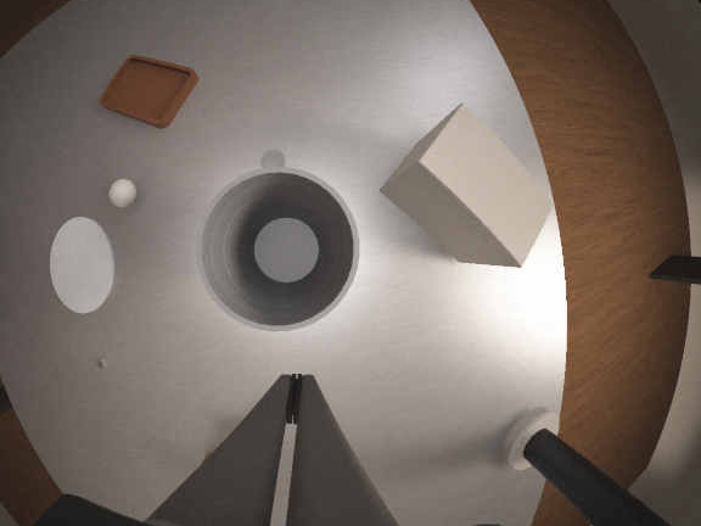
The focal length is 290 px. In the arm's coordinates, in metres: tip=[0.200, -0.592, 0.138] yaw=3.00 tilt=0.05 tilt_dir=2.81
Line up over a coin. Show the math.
Coin: pixel (273, 158)
Where the gripper would land: (299, 332)
Gap right in the picture ≈ -0.021 m
Gap up in the picture ≈ 0.142 m
Picture right, in the arm's axes = (cos(yaw), sin(yaw)) = (cos(3.00), sin(3.00)) = (-0.990, 0.141)
Picture up, in the arm's axes = (-sin(yaw), cos(yaw)) = (-0.141, -0.990)
Move = gap right × picture right + gap up × picture up = -0.021 × (-0.990, 0.141) + 0.142 × (-0.141, -0.990) = (0.001, -0.144) m
Target = tip + move = (0.200, -0.592) + (0.001, -0.144) = (0.201, -0.736) m
Length of the move = √(0.001² + (-0.144)²) = 0.144 m
Lined up before moving (within 0.02 m)? 0.144 ≥ 0.02, so no
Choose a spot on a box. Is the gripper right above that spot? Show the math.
Box: pixel (470, 192)
Where the gripper would land: (299, 332)
Gap right in the picture ≈ 0.100 m
Gap up in the picture ≈ 0.102 m
Picture right, in the arm's axes = (cos(yaw), sin(yaw)) = (cos(3.00), sin(3.00)) = (-0.990, 0.141)
Picture up, in the arm's axes = (-sin(yaw), cos(yaw)) = (-0.141, -0.990)
Move = gap right × picture right + gap up × picture up = 0.100 × (-0.990, 0.141) + 0.102 × (-0.141, -0.990) = (-0.113, -0.087) m
Target = tip + move = (0.200, -0.592) + (-0.113, -0.087) = (0.087, -0.679) m
Length of the move = √((-0.113)² + (-0.087)²) = 0.143 m
Lined up (within 0.02 m)? 0.143 ≥ 0.02, so no
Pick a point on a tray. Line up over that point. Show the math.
Tray: pixel (149, 90)
Where the gripper would land: (299, 332)
Gap right in the picture ≈ -0.150 m
Gap up in the picture ≈ 0.227 m
Picture right, in the arm's axes = (cos(yaw), sin(yaw)) = (cos(3.00), sin(3.00)) = (-0.990, 0.141)
Picture up, in the arm's axes = (-sin(yaw), cos(yaw)) = (-0.141, -0.990)
Move = gap right × picture right + gap up × picture up = -0.150 × (-0.990, 0.141) + 0.227 × (-0.141, -0.990) = (0.116, -0.246) m
Target = tip + move = (0.200, -0.592) + (0.116, -0.246) = (0.316, -0.838) m
Length of the move = √(0.116² + (-0.246)²) = 0.272 m
Lined up before moving (within 0.02 m)? 0.272 ≥ 0.02, so no
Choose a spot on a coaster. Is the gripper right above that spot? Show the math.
Coaster: pixel (82, 264)
Where the gripper would land: (299, 332)
Gap right in the picture ≈ -0.214 m
Gap up in the picture ≈ 0.058 m
Picture right, in the arm's axes = (cos(yaw), sin(yaw)) = (cos(3.00), sin(3.00)) = (-0.990, 0.141)
Picture up, in the arm's axes = (-sin(yaw), cos(yaw)) = (-0.141, -0.990)
Move = gap right × picture right + gap up × picture up = -0.214 × (-0.990, 0.141) + 0.058 × (-0.141, -0.990) = (0.204, -0.088) m
Target = tip + move = (0.200, -0.592) + (0.204, -0.088) = (0.404, -0.680) m
Length of the move = √(0.204² + (-0.088)²) = 0.222 m
Lined up (within 0.02 m)? 0.222 ≥ 0.02, so no
